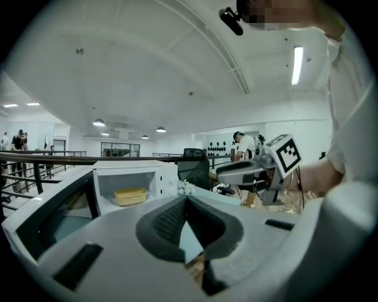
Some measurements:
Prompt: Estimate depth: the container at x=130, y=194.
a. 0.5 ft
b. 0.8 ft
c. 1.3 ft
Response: c

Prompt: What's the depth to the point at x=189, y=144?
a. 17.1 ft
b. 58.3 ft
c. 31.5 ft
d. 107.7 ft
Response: a

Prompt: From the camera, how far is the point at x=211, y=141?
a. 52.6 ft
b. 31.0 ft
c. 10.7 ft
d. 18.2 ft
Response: d

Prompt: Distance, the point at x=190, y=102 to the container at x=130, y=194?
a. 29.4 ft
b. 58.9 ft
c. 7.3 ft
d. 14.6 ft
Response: d

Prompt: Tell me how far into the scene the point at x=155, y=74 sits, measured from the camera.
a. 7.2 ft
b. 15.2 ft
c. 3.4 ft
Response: a

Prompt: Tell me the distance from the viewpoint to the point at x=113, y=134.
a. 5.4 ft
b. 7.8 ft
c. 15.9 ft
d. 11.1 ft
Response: c

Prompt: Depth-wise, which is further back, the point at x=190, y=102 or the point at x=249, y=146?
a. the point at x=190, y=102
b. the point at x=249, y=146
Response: a

